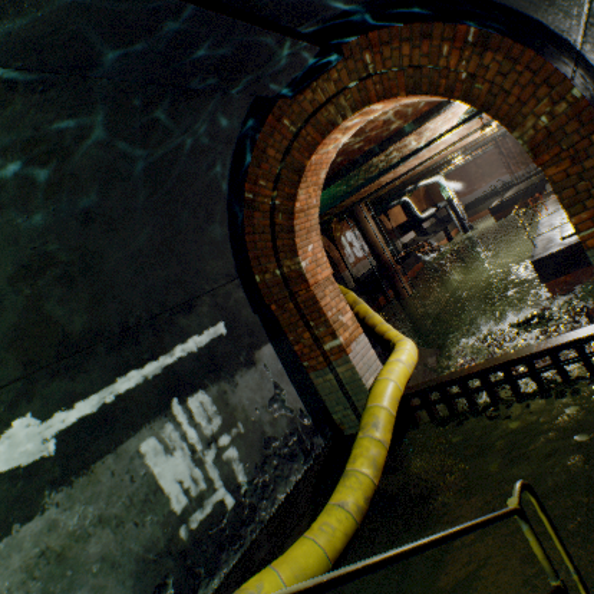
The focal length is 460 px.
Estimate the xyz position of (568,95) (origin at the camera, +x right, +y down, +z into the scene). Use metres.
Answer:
(2.53, -1.87, 3.91)

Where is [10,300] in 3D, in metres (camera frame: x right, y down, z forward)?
(-2.19, 0.01, 3.83)

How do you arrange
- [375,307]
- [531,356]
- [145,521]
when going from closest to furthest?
[145,521] < [531,356] < [375,307]

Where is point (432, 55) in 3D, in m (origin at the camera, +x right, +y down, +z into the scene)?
(1.38, -2.46, 4.41)

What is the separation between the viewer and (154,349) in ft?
16.2

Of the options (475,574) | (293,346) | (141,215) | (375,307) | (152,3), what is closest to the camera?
(152,3)

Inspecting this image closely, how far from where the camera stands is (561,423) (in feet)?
16.3

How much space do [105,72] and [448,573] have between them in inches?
189

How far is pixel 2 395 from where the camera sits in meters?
3.79

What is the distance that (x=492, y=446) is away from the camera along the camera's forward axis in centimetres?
533

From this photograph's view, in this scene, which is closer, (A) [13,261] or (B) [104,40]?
(B) [104,40]

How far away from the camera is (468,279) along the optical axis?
37.7m

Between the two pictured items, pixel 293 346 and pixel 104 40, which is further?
pixel 293 346

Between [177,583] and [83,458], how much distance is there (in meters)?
1.39

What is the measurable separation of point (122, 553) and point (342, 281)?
81.6ft

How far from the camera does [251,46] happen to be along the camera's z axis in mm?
3761

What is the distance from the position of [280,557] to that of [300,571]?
248mm

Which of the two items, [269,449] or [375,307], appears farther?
[375,307]

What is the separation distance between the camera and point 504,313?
2672cm

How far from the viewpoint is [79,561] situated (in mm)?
3850

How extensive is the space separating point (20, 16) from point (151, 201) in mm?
2368

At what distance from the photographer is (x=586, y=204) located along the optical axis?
14.1 ft

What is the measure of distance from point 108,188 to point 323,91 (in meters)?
2.56
